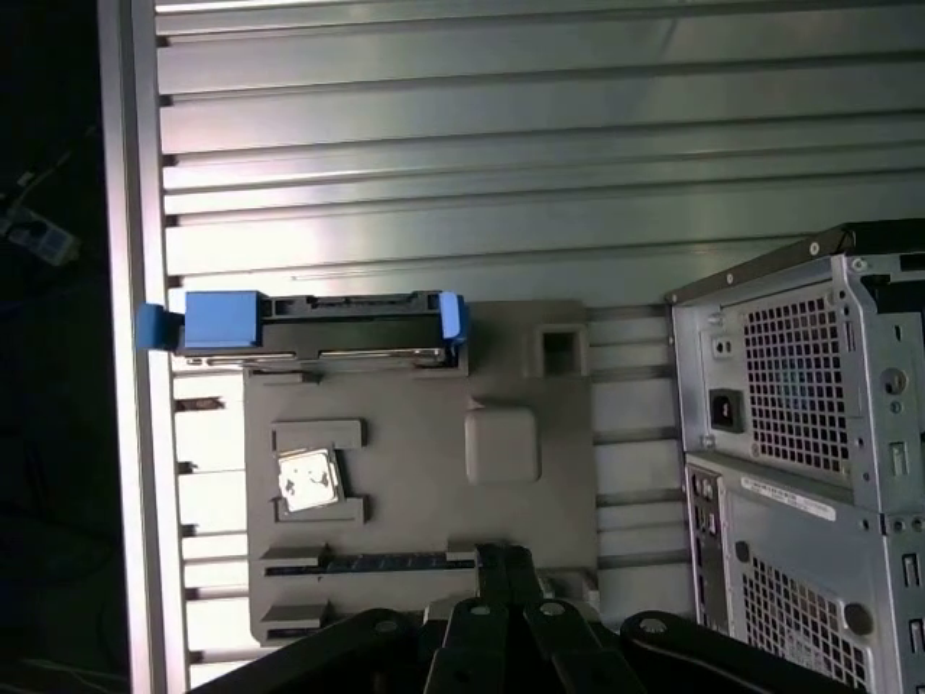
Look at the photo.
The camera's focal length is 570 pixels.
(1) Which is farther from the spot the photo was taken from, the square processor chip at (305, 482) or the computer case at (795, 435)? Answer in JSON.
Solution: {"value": "square processor chip"}
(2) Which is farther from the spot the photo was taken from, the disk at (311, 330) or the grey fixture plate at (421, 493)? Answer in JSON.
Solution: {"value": "grey fixture plate"}
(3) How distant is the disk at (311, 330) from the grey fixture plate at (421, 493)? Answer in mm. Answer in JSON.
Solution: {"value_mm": 176}
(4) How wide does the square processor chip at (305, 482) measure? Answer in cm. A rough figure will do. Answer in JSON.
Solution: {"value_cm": 4}
